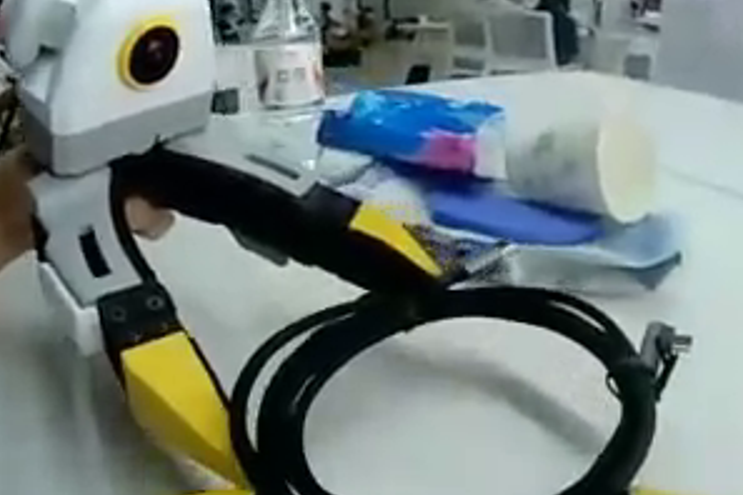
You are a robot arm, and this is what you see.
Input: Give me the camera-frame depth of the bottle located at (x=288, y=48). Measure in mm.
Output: It's 403 mm away.
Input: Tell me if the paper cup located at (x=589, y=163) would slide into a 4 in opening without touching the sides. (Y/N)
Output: Y
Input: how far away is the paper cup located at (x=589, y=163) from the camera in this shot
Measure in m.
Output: The camera is 0.293 m from the paper cup located at (x=589, y=163).
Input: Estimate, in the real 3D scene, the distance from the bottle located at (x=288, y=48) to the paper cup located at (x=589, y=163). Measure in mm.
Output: ~264 mm
